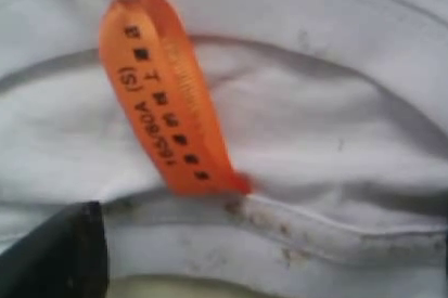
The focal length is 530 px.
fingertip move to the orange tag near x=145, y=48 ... 24 mm left; 46 mm up; 7 mm back.
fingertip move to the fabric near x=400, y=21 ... 23 mm right; 50 mm up; 2 mm back.
